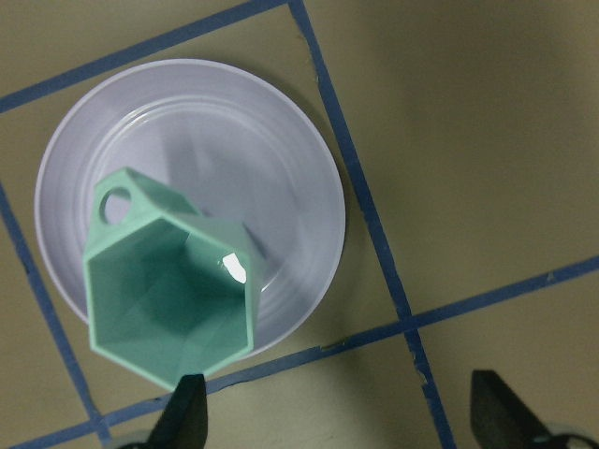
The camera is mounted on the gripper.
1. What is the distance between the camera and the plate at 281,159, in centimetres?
28.9 cm
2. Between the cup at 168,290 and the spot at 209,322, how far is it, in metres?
0.034 m
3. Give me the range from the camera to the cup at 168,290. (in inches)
11.0 in
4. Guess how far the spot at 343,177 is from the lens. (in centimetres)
29.5 cm
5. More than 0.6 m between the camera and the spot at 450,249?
no
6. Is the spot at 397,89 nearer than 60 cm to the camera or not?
yes
